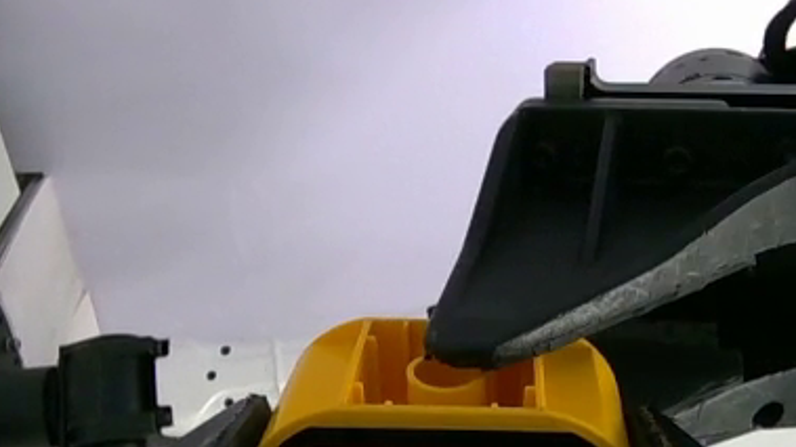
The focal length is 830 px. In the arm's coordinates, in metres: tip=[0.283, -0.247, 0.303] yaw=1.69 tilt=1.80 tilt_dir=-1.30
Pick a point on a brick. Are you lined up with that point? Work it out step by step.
Brick: at (440, 439)
Spot straight below the gripper: (445, 415)
Gap right in the image ≈ 0.019 m
Gap up in the image ≈ -0.016 m
Image right, in the arm's axes = (cos(yaw), sin(yaw)) = (cos(1.69), sin(1.69)) = (-0.119, 0.993)
Image up, in the arm's axes = (-sin(yaw), cos(yaw)) = (-0.993, -0.119)
Move = gap right * image right + gap up * image up = 0.019 * (-0.119, 0.993) + (-0.016) * (-0.993, -0.119) = (0.014, 0.021) m
New position = tip + move = (0.283, -0.247) + (0.014, 0.021) = (0.297, -0.226) m
Length of the move = sqrt(0.014^2 + 0.021^2) = 0.025 m
Lined up (within 0.02 m)? 0.025 >= 0.02, so no
